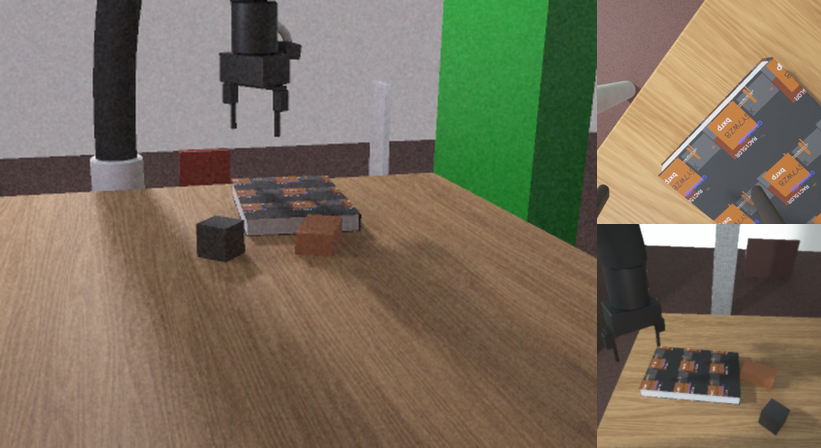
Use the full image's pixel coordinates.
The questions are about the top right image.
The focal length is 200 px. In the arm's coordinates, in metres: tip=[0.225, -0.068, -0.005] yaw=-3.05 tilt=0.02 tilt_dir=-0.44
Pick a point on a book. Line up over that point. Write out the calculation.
Book: pixel (759, 152)
Where the gripper would land: (682, 138)
Error right in the picture ~ 0.072 m
Error up in the picture ~ -0.004 m
Picture right, in the arm's axes = (cos(yaw), sin(yaw)) = (cos(-3.05), sin(-3.05)) = (-0.996, -0.091)
Picture up, in the arm's axes = (-sin(yaw), cos(yaw)) = (0.091, -0.996)
Move = error right * picture right + error up * picture up = 0.072 * (-0.996, -0.091) + (-0.004) * (0.091, -0.996) = (-0.072, -0.003) m
New position = tip + move = (0.225, -0.068) + (-0.072, -0.003) = (0.153, -0.071) m
Length of the move = sqrt((-0.072)**2 + (-0.003)**2) = 0.072 m
Lined up already (within 0.02 m)? 0.072 >= 0.02, so no
